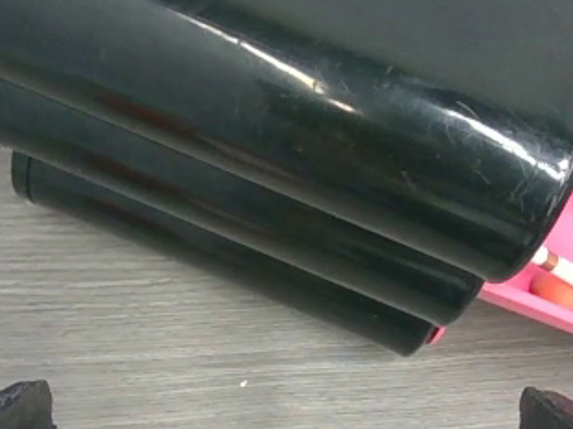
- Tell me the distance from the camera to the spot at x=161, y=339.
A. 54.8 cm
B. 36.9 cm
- B. 36.9 cm
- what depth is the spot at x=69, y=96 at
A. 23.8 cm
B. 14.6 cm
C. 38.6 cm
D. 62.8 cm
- A. 23.8 cm
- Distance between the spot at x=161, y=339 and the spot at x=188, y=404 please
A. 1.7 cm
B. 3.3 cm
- B. 3.3 cm
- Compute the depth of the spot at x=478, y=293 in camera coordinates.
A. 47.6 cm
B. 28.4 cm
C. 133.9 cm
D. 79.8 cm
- B. 28.4 cm
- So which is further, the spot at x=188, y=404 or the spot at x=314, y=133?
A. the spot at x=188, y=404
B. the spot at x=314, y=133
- A. the spot at x=188, y=404
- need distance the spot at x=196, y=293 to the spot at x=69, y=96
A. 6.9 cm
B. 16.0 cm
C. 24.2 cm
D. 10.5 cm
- B. 16.0 cm
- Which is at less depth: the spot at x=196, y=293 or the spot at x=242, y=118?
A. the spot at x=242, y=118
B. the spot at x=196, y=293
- A. the spot at x=242, y=118
